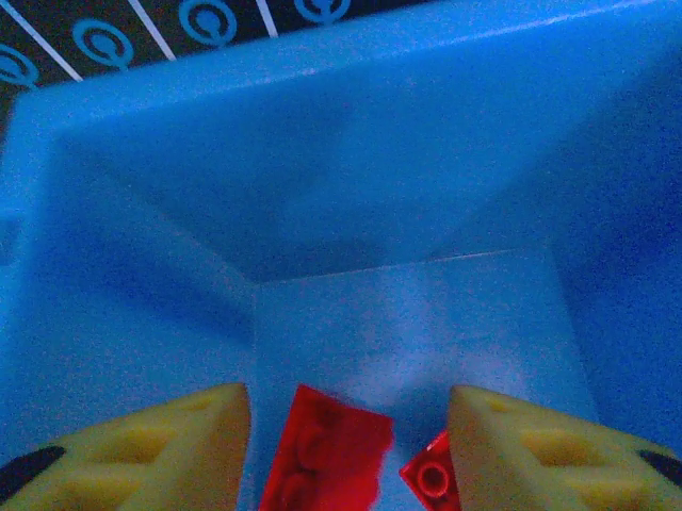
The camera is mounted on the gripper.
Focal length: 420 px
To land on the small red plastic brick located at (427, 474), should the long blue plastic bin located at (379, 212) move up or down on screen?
Down
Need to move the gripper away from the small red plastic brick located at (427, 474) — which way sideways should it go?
Left
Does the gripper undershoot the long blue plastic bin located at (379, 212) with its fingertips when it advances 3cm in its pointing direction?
Yes
